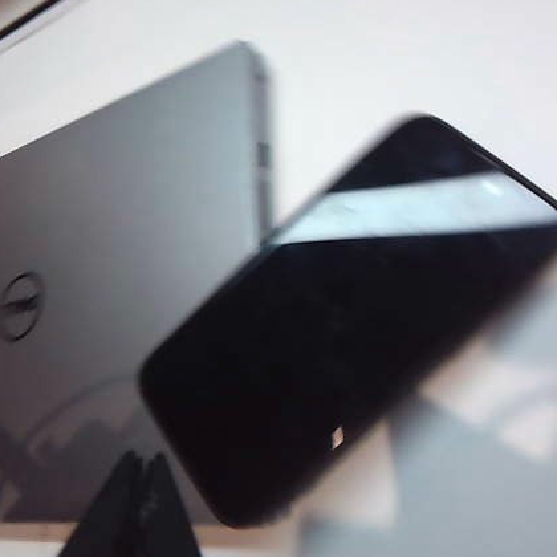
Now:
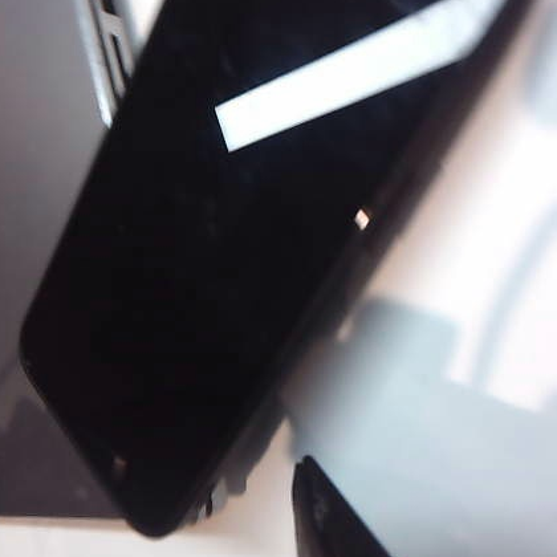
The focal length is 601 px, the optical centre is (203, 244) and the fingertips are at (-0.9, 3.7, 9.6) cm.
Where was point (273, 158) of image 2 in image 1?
[393, 291]
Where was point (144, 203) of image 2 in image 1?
[283, 296]
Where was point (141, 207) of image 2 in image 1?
[279, 298]
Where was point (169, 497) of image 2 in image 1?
[257, 498]
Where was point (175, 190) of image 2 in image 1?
[311, 293]
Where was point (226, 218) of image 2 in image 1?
[349, 320]
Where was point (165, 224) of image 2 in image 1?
[297, 313]
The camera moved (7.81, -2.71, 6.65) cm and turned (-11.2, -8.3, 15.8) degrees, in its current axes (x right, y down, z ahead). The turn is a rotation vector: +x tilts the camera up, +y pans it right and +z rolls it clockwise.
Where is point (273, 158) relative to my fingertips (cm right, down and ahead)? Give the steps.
Match in image 1: (393, 291)
Lens distortion: small
Corrected for the turn = (393, 291) rotated by (11.2, 8.3, -15.8) degrees = (486, 103)
Disparity in x = 486 - 273 = 213 px
Pixels from centre = 486 - 203 = 283 px
Depth = (focal length × move right - pixels from centre × move ahead) / disparity = (601 × 7.81 - 283 × 6.65) / 213 = (4693.81 - 1881.95) / 213 = 2811.86 / 213 = 13.2 cm
Right of the camera = (x - centre x) × depth / focal length = (273 - 203) × 13.2 / 601 = 1.5 cm
Down from the camera = (y - centre y) × depth / focal length = (158 - 244) × 13.2 / 601 = -1.9 cm
Offset = (right, down, depth) - fingertips = (1.5, -1.9, 13.2) - (-0.9, 3.7, 9.6) = (2.4, -5.6, 3.6) cm
Would the fingertips close on that exact spot? no
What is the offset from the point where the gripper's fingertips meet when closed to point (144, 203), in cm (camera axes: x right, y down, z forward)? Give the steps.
Match in image 1: (283, 296)
Lens distortion: small
Corrected for the turn = (283, 296) rotated by (11.2, 8.3, -15.8) degrees = (369, 142)
Disparity in x = 369 - 144 = 225 px
Pixels from centre = 369 - 203 = 166 px
Depth = (focal length × move right - pixels from centre × move ahead) / disparity = (601 × 7.81 - 166 × 6.65) / 225 = (4693.81 - 1103.9) / 225 = 3589.91 / 225 = 16.0 cm
Right of the camera = (x - centre x) × depth / focal length = (144 - 203) × 16.0 / 601 = -1.6 cm
Down from the camera = (y - centre y) × depth / focal length = (203 - 244) × 16.0 / 601 = -1.1 cm
Offset = (right, down, depth) - fingertips = (-1.6, -1.1, 16.0) - (-0.9, 3.7, 9.6) = (-0.7, -4.8, 6.4) cm
Would the fingertips close on that exact spot? no
